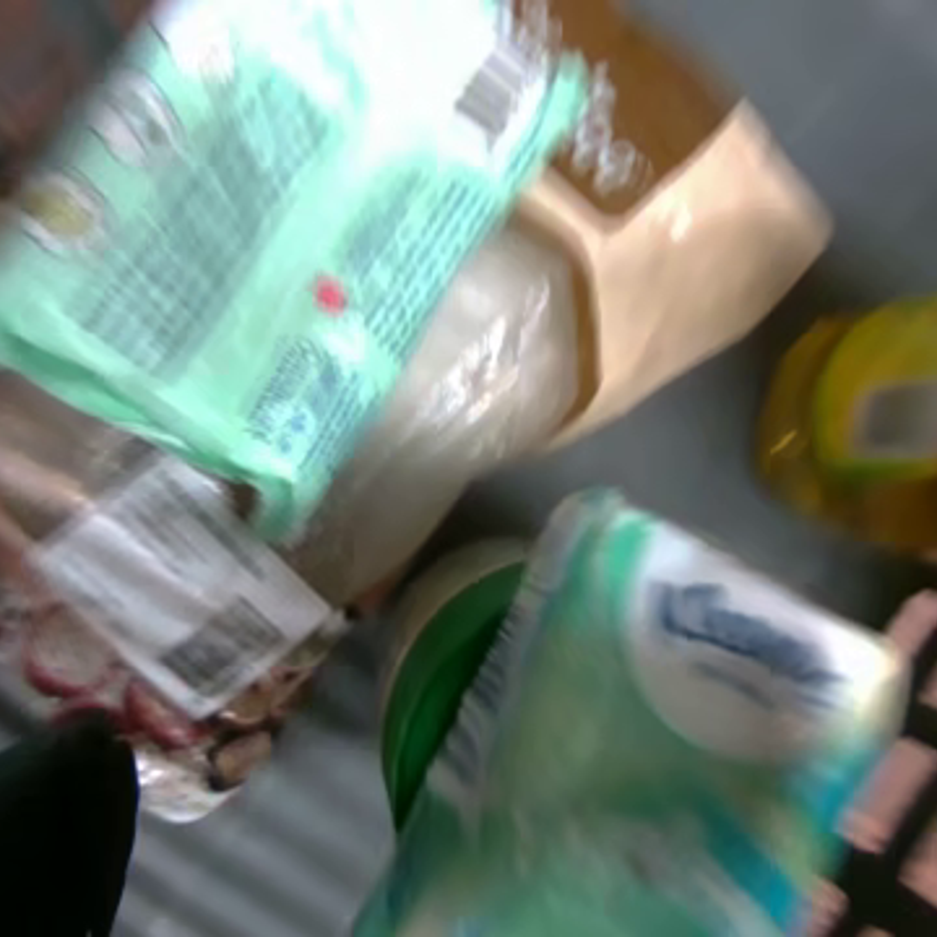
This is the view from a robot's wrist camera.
Determine the left-right offset of the white barcode label at <160, 568> from the fingertips. Use cm.
Left 7.2cm

How much does the wrist need to advance for the fingertips to be even with the white barcode label at <160, 568>? Use cm.
7.3cm

